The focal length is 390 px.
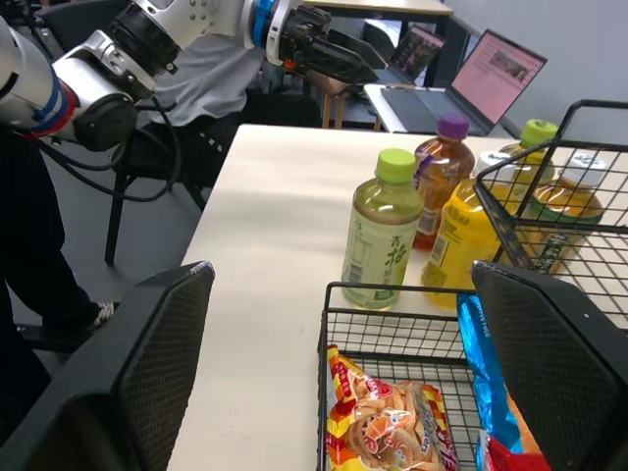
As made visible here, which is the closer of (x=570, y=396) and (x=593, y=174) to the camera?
(x=570, y=396)

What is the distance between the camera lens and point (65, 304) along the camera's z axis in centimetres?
99.9

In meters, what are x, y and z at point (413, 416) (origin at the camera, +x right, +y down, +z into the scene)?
(0.060, 0.111, 0.236)

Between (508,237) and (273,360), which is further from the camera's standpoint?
(273,360)

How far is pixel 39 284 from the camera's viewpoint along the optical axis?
91.7 cm

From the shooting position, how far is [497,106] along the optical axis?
1.043 metres

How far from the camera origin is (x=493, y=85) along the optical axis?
42.32 inches

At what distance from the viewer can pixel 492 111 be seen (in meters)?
1.059

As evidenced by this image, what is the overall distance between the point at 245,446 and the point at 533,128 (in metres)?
0.387

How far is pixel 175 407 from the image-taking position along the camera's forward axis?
2.93 inches

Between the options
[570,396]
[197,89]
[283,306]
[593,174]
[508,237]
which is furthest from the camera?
[197,89]

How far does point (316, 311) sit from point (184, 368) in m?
0.300

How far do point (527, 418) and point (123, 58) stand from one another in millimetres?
415

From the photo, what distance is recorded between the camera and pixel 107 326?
0.066 m

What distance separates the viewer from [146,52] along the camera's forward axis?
365 mm

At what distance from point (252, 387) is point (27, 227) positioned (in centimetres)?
77.1

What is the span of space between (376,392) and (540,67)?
1.010 metres

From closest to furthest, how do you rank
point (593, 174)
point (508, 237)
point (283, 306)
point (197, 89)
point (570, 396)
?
1. point (570, 396)
2. point (508, 237)
3. point (593, 174)
4. point (283, 306)
5. point (197, 89)

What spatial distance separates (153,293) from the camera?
7.4 cm

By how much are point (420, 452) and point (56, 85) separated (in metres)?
0.389

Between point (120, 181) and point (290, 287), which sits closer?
point (290, 287)

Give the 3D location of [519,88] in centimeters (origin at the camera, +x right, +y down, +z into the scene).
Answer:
(52.8, -38.6, 98.7)

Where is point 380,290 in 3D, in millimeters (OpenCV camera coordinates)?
(60, 51, 361)
